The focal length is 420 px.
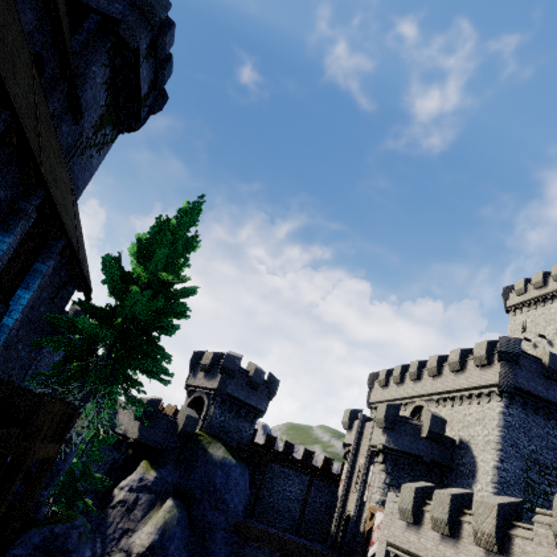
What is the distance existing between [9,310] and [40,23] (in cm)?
941

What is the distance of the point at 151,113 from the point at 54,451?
2098 cm

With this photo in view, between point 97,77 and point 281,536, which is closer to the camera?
point 97,77

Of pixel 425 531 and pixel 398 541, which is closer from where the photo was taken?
pixel 425 531

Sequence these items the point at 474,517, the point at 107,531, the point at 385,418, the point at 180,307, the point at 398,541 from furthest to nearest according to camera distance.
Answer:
the point at 385,418 > the point at 107,531 > the point at 398,541 > the point at 474,517 > the point at 180,307

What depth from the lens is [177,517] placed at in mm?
27100

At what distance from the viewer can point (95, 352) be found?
51.9 feet

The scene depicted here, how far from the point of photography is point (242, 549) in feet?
96.4

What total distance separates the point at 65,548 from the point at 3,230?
912 centimetres

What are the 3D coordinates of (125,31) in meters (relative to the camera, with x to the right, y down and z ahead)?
(-7.22, -11.53, 19.36)

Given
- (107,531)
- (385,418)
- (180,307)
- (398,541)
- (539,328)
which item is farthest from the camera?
(539,328)

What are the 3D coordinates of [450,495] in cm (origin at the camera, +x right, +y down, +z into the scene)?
(812, 1037, 2073)

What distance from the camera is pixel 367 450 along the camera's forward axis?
3523cm

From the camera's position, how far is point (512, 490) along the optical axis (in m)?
28.0

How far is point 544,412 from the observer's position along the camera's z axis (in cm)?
3063

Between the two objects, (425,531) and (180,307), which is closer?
(180,307)

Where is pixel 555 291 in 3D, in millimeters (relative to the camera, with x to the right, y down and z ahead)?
(28912, 1394, 46537)

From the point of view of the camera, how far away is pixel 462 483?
30473 mm

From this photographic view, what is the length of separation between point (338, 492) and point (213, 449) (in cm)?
1401

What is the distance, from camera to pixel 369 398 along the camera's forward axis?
48.4 metres

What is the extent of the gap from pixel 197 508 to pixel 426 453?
1702 centimetres

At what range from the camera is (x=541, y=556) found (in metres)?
15.9

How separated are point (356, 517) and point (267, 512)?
8301 mm
